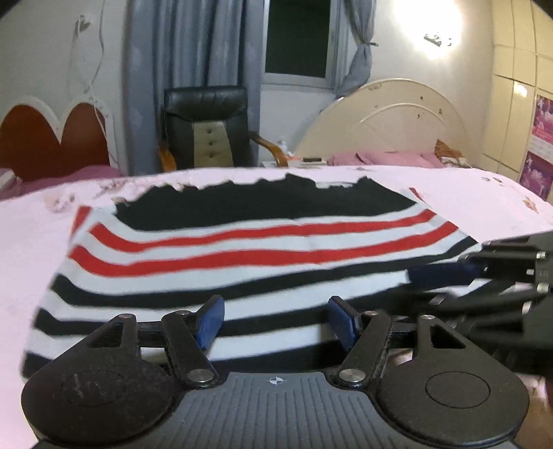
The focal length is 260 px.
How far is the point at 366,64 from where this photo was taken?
1.398 metres

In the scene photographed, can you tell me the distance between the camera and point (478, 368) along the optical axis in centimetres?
5.1

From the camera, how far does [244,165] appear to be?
1.391 meters

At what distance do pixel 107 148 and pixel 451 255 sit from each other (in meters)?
1.703

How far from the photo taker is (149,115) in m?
1.217

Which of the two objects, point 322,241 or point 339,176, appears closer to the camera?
point 322,241

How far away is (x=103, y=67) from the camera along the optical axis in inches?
40.33

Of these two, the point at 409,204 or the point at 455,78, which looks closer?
the point at 409,204

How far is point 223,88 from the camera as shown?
1194 millimetres

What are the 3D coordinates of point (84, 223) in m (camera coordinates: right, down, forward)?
(-0.208, -0.018, 0.223)

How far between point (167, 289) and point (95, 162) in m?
1.598

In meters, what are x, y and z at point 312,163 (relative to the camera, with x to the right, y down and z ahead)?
(0.237, -0.516, 1.672)

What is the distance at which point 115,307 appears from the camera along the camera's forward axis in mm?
158

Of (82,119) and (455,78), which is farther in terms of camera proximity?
(455,78)

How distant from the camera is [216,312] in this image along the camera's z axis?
122 mm

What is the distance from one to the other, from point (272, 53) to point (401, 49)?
1019 mm

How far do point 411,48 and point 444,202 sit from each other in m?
1.928

